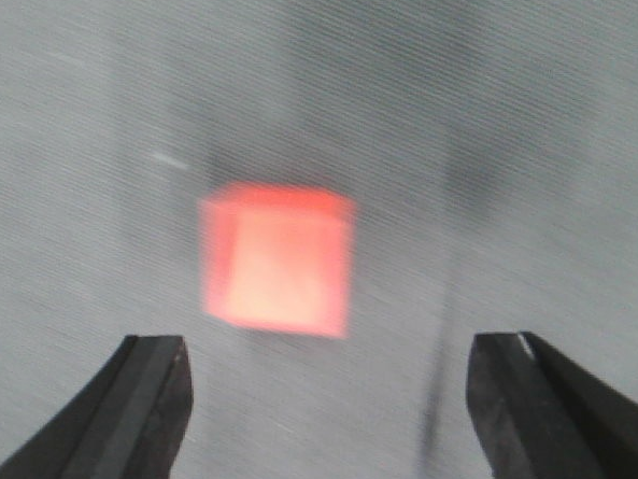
- Say the depth of the spot at [512, 45]. Measure in meters. Digits only.
= 0.151
- Q: distance between the spot at [439, 312] and the spot at [472, 182] (meters)? Digits only.
= 0.045
- does the spot at [172, 427] exceed 0.07 meters in distance from the camera
= Yes
- is the spot at [475, 410] more distant from the lens than the spot at [439, 312]
= No
